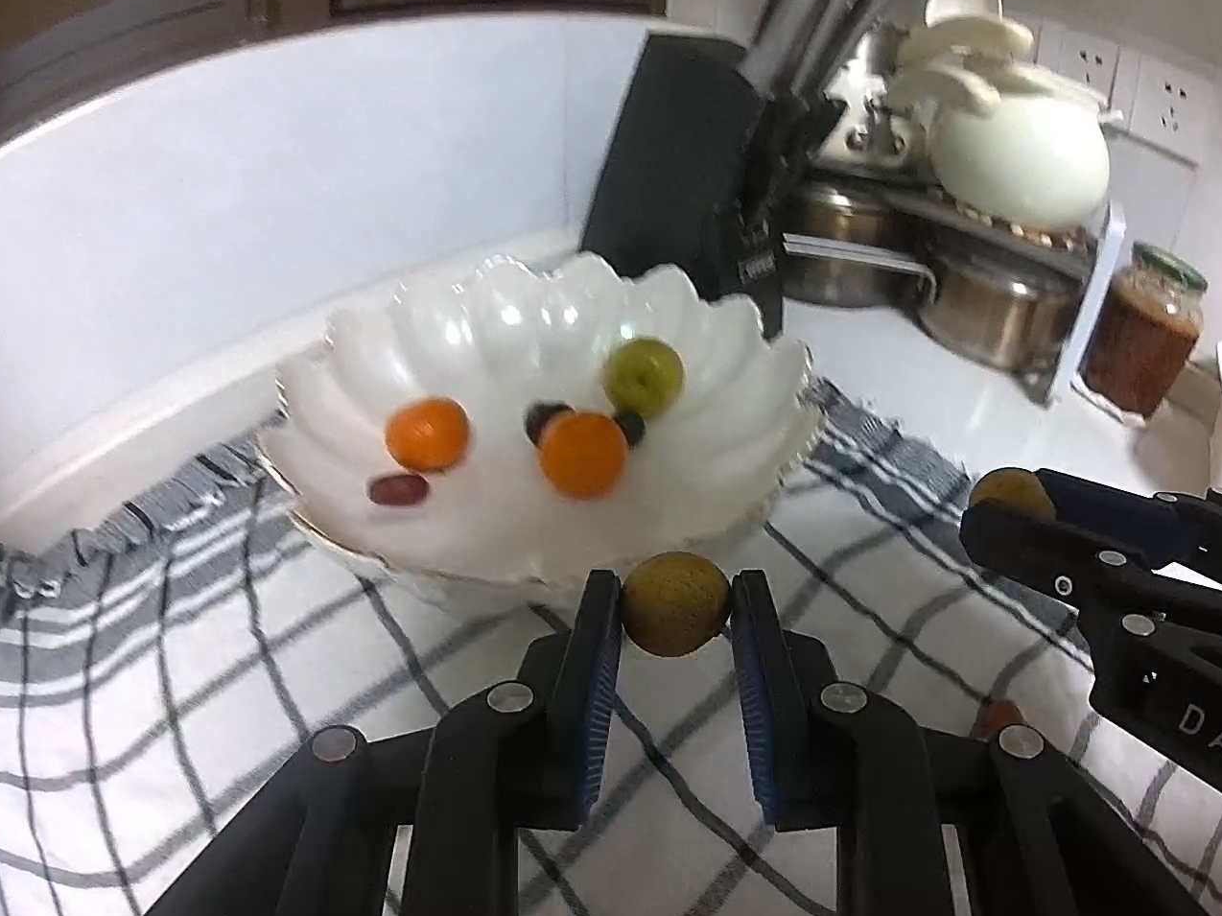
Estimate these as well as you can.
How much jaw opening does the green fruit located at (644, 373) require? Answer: 4.8 cm
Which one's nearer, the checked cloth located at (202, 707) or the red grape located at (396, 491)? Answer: The checked cloth
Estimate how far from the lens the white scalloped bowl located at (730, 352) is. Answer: 35.7 cm
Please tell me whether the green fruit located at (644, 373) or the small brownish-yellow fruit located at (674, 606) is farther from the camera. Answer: The green fruit
